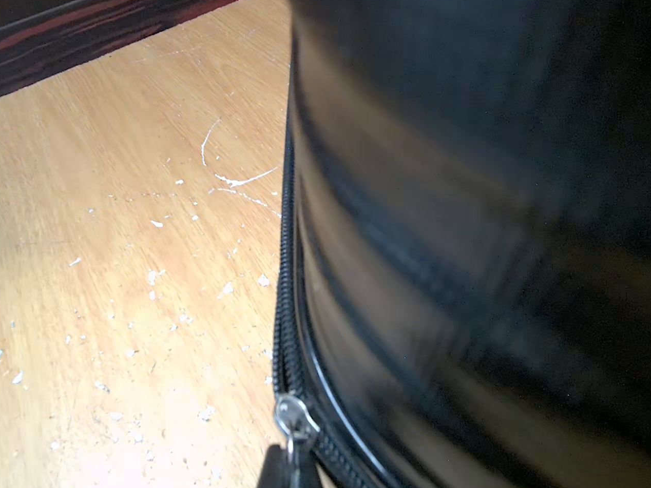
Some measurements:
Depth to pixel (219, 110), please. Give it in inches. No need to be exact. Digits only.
14
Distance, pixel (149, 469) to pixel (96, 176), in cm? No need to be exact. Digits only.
25
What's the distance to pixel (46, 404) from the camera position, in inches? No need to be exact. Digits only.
7
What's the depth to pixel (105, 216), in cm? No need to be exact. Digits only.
27
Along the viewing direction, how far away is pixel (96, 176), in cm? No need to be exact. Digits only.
30
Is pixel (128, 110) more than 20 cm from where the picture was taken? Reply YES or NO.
YES
